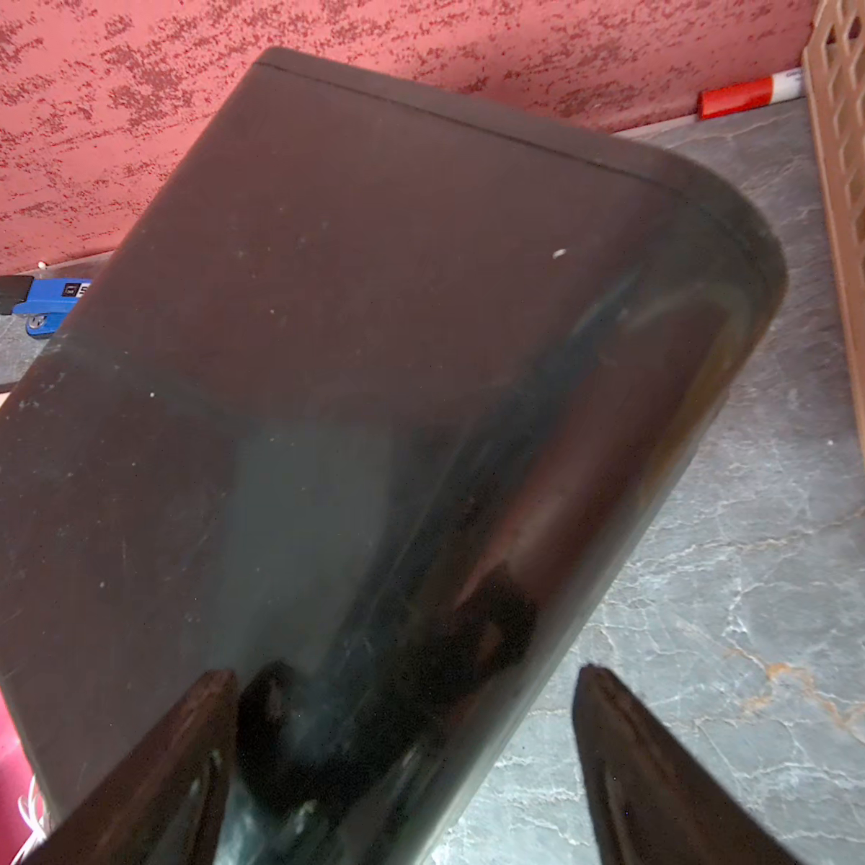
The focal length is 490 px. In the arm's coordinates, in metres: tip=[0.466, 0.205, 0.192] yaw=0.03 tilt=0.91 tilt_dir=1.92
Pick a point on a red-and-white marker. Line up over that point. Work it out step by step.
Red-and-white marker: at (752, 94)
Spot straight below the gripper: (402, 700)
Offset right in the picture: about 0.162 m
Offset up in the picture: about 0.299 m
Picture right, in the arm's axes = (cos(yaw), sin(yaw)) = (cos(0.03), sin(0.03)) = (1.000, 0.030)
Picture up, in the arm's axes = (-sin(yaw), cos(yaw)) = (-0.030, 1.000)
Move = offset right * picture right + offset up * picture up = 0.162 * (1.000, 0.030) + 0.299 * (-0.030, 1.000) = (0.153, 0.304) m
Goal = tip + move = (0.466, 0.205) + (0.153, 0.304) = (0.619, 0.509) m
Distance to move = sqrt(0.153^2 + 0.304^2) = 0.340 m
Lined up already (within 0.02 m)? 0.340 >= 0.02, so no
